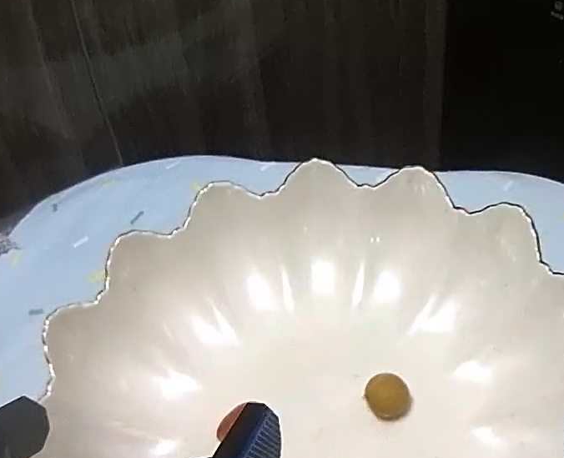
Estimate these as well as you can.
Please report the distance between the lens and the surface at column 299, row 175.
Answer: about 30.8 cm
From the camera, how far is the surface at column 31, row 74?
Answer: about 47.2 cm
What distance is the surface at column 94, row 89 from the camera at?
Answer: about 51.1 cm
